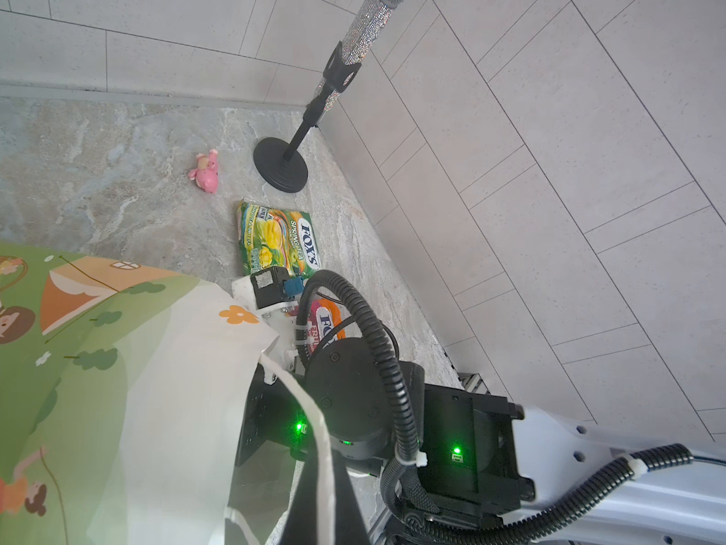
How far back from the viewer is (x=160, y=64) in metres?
0.475

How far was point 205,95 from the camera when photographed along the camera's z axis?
0.573m

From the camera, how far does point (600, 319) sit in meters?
0.600

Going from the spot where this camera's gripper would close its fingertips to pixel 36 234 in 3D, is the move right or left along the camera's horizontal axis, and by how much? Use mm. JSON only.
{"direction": "left", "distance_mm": 360}

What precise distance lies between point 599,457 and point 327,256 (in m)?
0.472

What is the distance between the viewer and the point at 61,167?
346mm

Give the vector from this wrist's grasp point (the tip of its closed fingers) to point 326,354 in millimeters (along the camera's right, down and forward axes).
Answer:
(-11, -6, 100)

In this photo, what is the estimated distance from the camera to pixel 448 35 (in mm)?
611

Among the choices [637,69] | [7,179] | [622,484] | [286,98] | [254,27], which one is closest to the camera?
[622,484]

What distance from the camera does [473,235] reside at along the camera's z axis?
0.682 metres

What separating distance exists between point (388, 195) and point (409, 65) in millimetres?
249

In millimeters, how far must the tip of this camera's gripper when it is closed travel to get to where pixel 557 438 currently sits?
179

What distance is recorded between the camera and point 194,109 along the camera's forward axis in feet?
1.731

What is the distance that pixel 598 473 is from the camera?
18.0 cm

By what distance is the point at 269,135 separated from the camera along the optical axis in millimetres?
631

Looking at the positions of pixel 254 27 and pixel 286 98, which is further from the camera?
pixel 286 98

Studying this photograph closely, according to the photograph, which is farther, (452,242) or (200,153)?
(452,242)

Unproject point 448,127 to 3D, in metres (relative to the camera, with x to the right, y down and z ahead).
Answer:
(0.164, -0.269, 0.654)

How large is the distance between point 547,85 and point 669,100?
150 mm

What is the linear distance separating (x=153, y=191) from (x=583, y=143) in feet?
2.212

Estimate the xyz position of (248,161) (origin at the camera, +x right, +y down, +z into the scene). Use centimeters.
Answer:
(-22.1, -19.5, 56.2)

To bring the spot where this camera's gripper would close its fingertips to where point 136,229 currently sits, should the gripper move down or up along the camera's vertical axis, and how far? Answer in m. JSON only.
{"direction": "up", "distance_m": 0.111}

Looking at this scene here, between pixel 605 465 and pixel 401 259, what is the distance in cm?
62.5

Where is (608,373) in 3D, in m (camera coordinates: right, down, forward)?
(0.445, 0.175, 0.614)

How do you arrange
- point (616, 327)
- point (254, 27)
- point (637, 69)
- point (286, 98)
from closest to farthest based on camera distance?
1. point (637, 69)
2. point (254, 27)
3. point (616, 327)
4. point (286, 98)

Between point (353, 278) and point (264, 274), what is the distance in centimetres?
35.5

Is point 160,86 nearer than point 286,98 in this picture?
Yes
